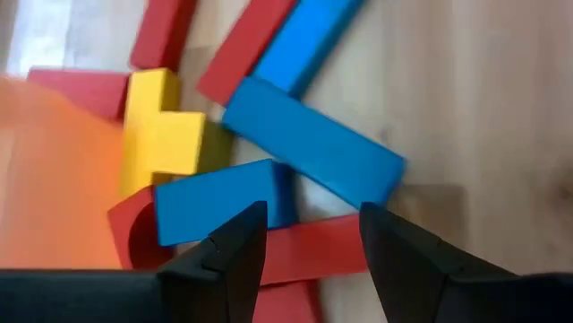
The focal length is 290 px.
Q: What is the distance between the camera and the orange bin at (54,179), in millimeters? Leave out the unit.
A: 132
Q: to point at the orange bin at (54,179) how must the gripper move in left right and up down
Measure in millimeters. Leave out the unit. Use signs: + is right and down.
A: [-119, -3]
